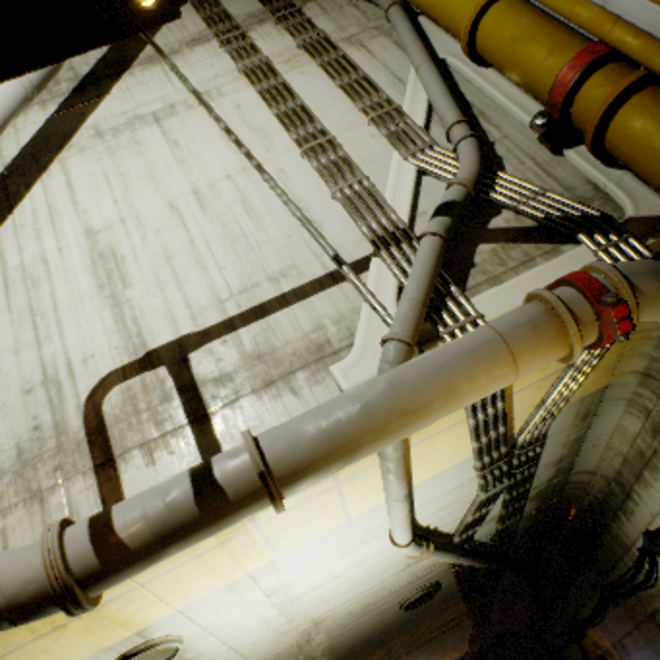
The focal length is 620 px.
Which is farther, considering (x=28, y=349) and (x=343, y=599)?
(x=343, y=599)

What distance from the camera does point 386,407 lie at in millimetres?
4518

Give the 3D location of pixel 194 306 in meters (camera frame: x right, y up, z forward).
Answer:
(-1.34, 0.24, 6.06)

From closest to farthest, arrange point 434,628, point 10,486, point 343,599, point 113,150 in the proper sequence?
point 10,486 < point 113,150 < point 343,599 < point 434,628

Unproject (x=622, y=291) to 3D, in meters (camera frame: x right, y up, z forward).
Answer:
(2.24, 0.31, 4.79)

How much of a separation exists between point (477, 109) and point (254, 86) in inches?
113

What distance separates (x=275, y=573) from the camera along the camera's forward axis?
23.8ft

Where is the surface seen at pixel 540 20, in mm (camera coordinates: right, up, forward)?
(2257, 3328, 6521)

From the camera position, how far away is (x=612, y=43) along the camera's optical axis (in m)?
5.70

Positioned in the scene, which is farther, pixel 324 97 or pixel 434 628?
pixel 434 628

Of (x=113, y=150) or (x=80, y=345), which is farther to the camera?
(x=113, y=150)

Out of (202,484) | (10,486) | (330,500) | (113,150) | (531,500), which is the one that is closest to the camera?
(202,484)

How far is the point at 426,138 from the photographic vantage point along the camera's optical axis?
686cm

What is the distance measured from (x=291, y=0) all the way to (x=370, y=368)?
21.7 feet

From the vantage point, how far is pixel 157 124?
795 centimetres

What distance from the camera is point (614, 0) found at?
5.97 metres

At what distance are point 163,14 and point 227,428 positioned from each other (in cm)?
321

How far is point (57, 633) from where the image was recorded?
585 cm

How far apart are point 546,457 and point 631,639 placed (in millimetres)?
5431

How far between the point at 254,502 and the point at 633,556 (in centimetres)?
807

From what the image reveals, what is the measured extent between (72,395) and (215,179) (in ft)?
9.79

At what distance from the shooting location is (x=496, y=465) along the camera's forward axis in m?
7.42

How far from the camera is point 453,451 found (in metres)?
6.95
